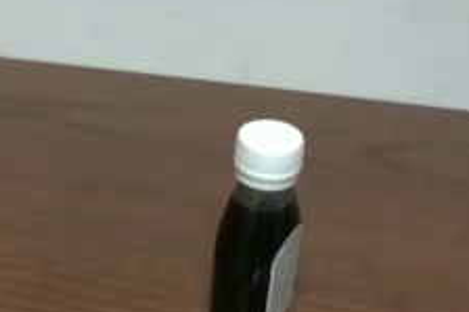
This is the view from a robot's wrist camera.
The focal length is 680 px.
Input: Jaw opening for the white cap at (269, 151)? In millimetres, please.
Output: 29 millimetres.
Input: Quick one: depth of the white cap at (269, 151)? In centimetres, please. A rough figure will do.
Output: 29 centimetres.
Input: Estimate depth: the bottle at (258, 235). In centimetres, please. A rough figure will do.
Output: 31 centimetres.
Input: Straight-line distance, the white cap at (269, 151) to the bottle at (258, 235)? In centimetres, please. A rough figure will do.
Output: 4 centimetres.
